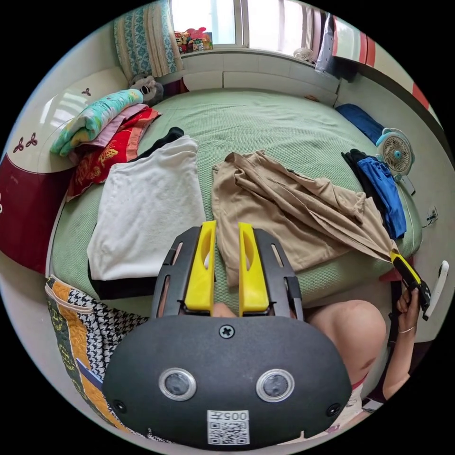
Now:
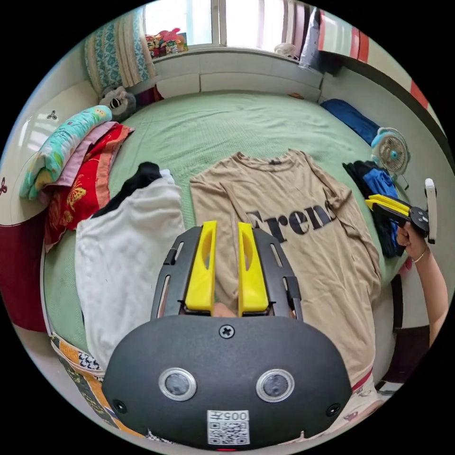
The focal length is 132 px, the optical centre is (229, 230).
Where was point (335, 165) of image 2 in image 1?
[333, 153]
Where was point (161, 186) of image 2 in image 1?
[186, 138]
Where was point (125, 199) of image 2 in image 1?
[155, 150]
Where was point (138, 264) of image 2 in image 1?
[157, 188]
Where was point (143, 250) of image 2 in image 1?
[163, 179]
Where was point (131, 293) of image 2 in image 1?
[145, 208]
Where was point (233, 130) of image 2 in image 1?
[246, 119]
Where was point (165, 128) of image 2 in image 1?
[189, 114]
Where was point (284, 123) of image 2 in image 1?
[292, 118]
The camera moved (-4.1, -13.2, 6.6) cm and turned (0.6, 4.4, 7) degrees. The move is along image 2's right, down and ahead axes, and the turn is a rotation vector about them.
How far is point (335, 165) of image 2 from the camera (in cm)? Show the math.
In image 1: (333, 153)
Lens distortion: too large to triangulate
Depth by eye ≈ 40.0 cm
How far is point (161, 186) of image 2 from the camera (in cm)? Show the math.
In image 1: (186, 138)
Lens distortion: too large to triangulate
Depth by eye ≈ 19.9 cm
